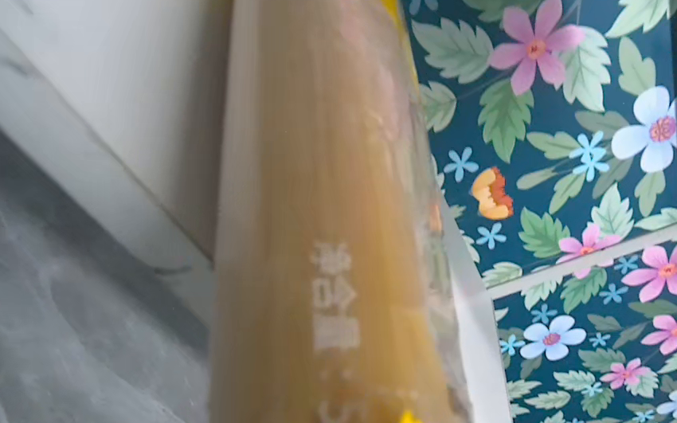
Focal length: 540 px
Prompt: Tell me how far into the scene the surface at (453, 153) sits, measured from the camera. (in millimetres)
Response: ~506 millimeters

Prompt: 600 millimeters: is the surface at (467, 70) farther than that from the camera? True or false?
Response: false

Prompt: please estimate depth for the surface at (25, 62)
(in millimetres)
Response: ~84 millimeters

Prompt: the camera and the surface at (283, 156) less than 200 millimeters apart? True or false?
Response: true

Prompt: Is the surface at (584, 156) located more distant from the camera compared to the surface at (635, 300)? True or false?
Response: false

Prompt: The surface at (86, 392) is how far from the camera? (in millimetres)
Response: ~263 millimeters

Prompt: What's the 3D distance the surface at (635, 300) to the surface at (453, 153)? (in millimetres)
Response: ~318 millimeters

